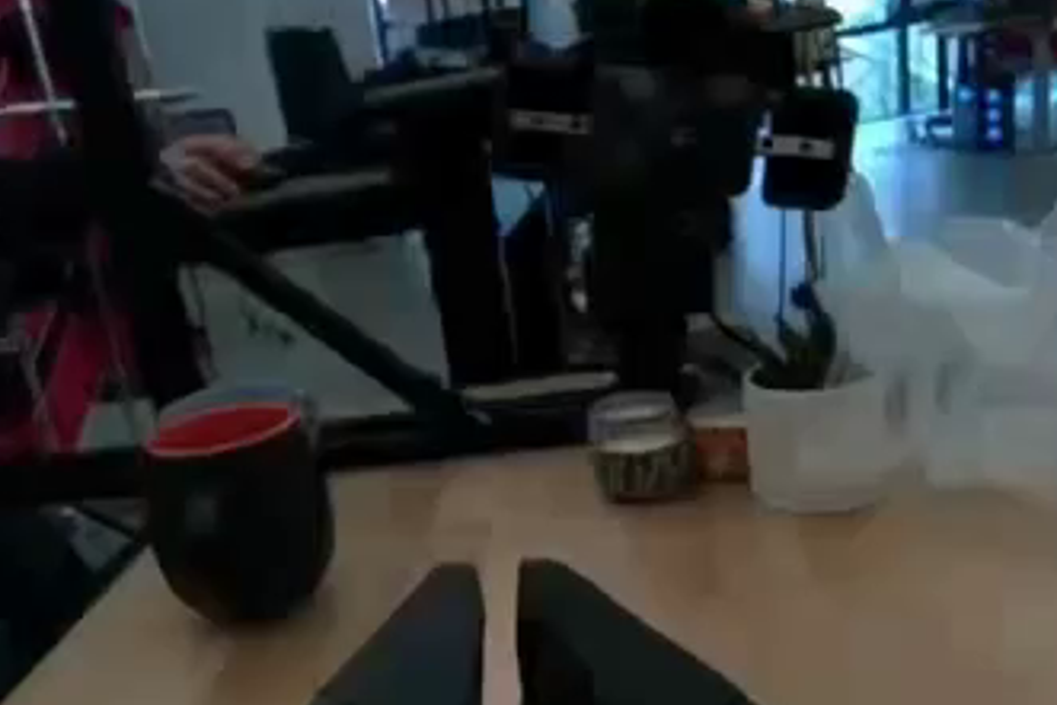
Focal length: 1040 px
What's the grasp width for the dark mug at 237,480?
Just about 0.099 m.
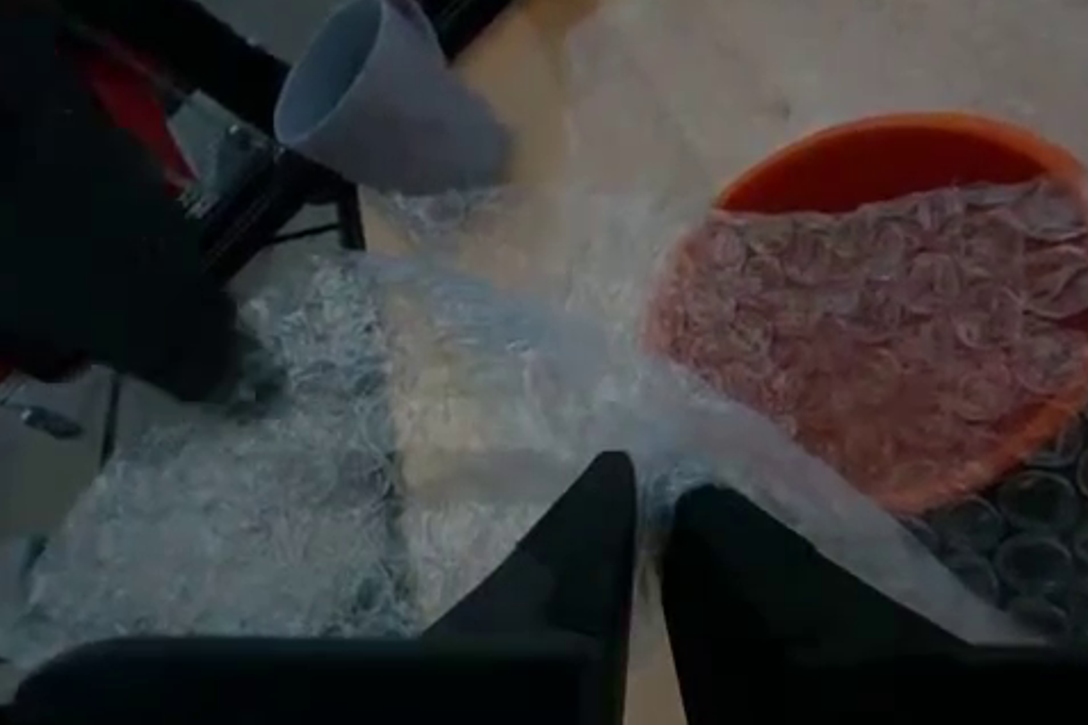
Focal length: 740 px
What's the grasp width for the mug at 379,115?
Just about 0.088 m.
